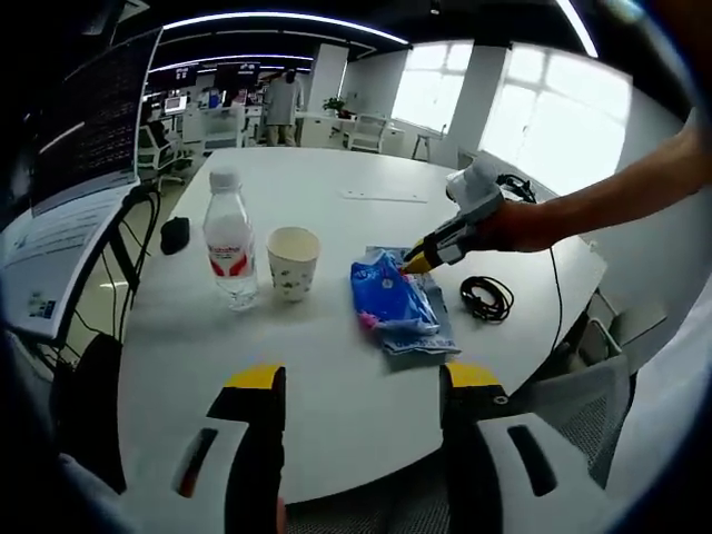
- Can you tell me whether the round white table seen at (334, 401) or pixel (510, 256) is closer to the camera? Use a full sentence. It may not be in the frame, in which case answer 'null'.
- Looking at the round white table seen at (334, 401) and pixel (510, 256), what sits nearer the lens is the round white table seen at (334, 401).
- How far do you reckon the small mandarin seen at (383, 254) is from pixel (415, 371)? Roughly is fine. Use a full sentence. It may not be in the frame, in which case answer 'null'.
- null
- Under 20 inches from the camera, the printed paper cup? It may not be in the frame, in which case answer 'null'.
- Yes.
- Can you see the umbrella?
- No.
